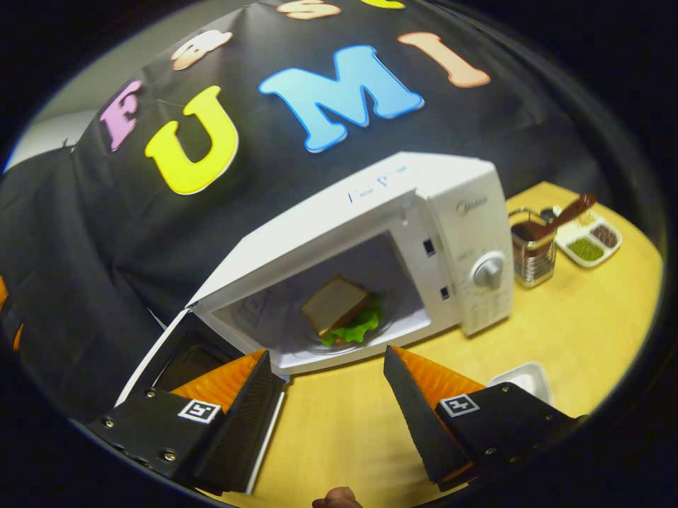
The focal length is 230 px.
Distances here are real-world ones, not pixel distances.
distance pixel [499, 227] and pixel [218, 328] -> approximately 39.3 centimetres
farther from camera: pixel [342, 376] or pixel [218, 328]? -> pixel [342, 376]
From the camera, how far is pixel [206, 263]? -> approximately 57.9 centimetres
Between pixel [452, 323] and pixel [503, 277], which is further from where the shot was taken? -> pixel [452, 323]
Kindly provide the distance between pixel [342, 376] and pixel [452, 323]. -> approximately 21.6 centimetres
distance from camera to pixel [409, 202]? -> approximately 20.0 centimetres
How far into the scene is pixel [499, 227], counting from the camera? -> approximately 18.5 centimetres
